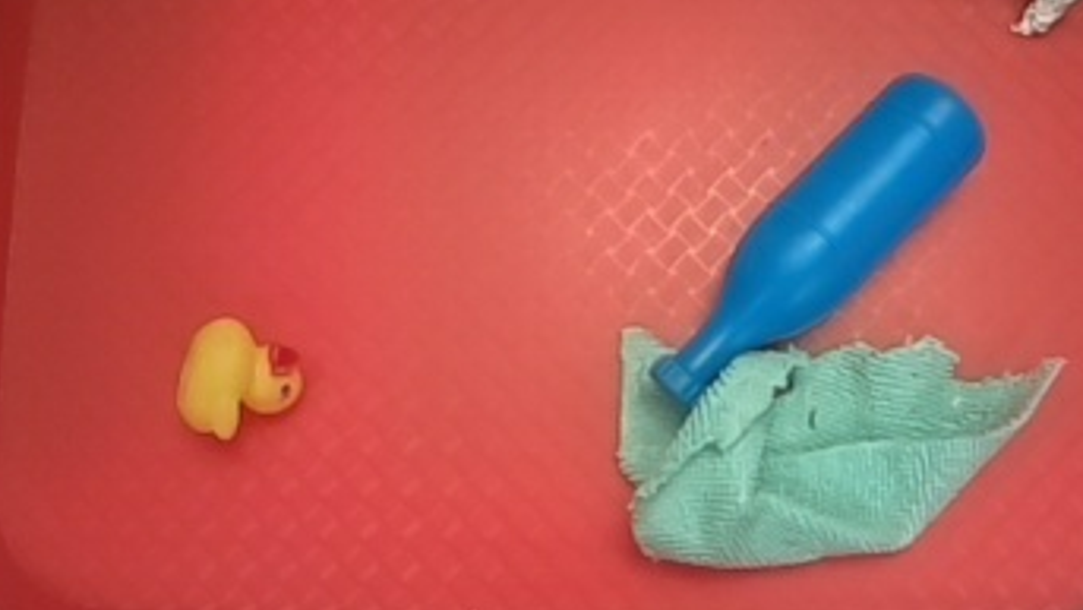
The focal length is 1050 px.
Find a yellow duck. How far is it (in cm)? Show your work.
Position in the image: (238, 371)
Edge pixels: (188, 359), (279, 410)
Size in the image = sqrt((279 - 188)**2 + (410 - 359)**2) = 104 px
Real size ~ 2.7 cm
Depth = focal length * real size / size in the image = 1050 * 2.7 / 104 = 27.3 cm
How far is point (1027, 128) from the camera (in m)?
0.304
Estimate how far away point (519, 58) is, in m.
0.303
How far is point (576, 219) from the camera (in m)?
0.299
